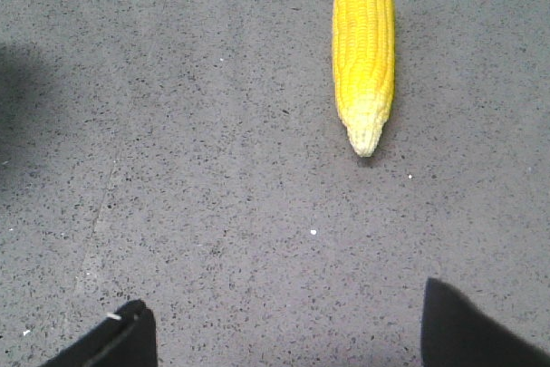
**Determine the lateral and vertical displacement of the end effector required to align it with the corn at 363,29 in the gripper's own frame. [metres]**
You'd move 0.057 m to the right and 0.078 m up.

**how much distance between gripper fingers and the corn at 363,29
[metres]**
I'd put it at 0.289 m.

